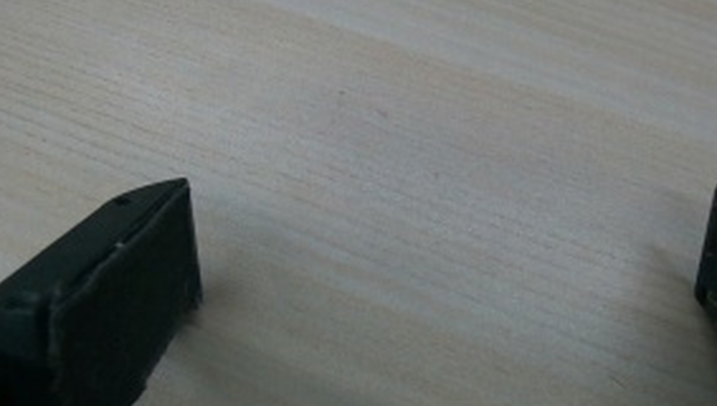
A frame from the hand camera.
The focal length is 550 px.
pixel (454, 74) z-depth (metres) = 0.120
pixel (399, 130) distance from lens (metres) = 0.115
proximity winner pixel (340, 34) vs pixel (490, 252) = pixel (490, 252)
